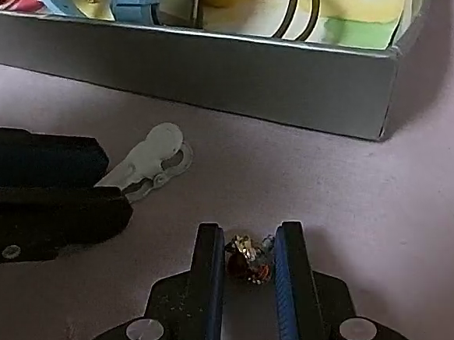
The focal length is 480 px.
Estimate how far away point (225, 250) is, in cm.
11.2
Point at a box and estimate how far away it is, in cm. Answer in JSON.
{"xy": [239, 83], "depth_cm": 14.4}
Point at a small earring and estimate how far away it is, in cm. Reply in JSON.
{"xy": [248, 259], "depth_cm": 11.8}
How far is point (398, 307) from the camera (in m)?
0.12
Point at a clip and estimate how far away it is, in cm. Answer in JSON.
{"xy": [154, 157], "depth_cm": 14.3}
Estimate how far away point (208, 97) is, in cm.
15.5
